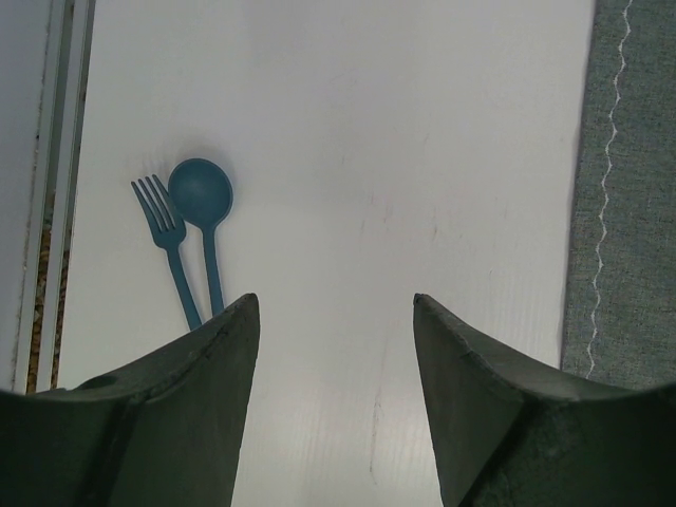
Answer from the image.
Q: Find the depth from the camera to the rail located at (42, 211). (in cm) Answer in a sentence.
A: The camera sees the rail located at (42, 211) at a depth of 32.3 cm.
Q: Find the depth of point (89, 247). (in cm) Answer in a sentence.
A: The camera sees point (89, 247) at a depth of 28.2 cm.
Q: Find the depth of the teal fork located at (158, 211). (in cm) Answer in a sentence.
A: The camera sees the teal fork located at (158, 211) at a depth of 27.4 cm.
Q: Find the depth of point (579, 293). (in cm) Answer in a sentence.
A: The camera sees point (579, 293) at a depth of 27.7 cm.
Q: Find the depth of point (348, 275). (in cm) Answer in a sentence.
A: The camera sees point (348, 275) at a depth of 28.1 cm.
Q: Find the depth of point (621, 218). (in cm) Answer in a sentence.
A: The camera sees point (621, 218) at a depth of 27.8 cm.
